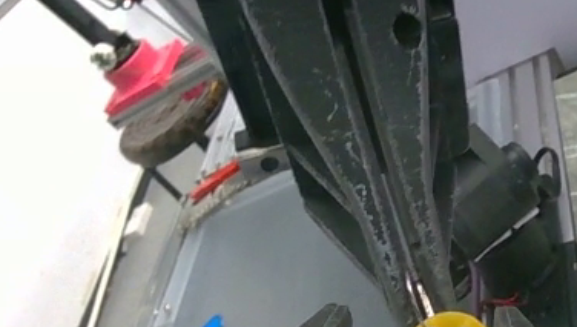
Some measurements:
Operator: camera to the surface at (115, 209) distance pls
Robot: Somewhere near 326.7 centimeters.
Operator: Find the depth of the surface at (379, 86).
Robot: That's 16.9 centimeters.
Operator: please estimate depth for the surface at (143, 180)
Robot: I'd say 347.6 centimeters.
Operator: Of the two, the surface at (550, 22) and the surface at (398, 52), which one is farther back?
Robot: The surface at (550, 22) is more distant.
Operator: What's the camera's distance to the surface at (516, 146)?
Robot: It's roughly 45.1 centimeters from the lens.
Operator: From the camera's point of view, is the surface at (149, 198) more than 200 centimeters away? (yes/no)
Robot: yes
